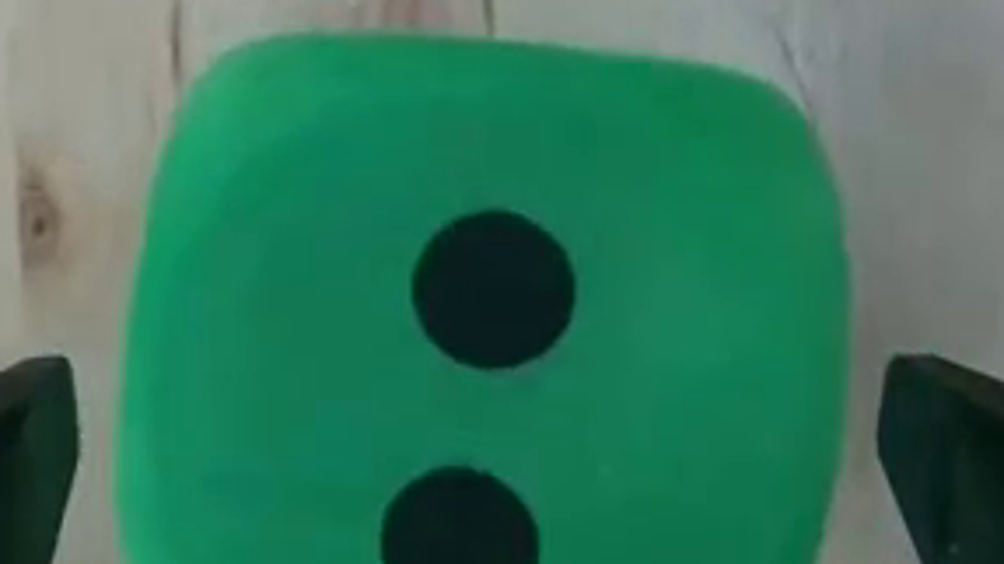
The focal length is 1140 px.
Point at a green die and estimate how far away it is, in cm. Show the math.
Position in the image: (484, 369)
Edges: (128, 363), (838, 434)
Apparent span = √((838 − 128)² + (434 − 363)²) = 714 px
Real span ≈ 7.6 cm
Distance from the camera = focal length × real span ÷ apparent span = 1140 × 7.6 ÷ 714 = 12.1 cm
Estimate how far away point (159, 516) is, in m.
0.124
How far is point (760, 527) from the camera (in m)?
0.116
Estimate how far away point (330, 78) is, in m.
0.123
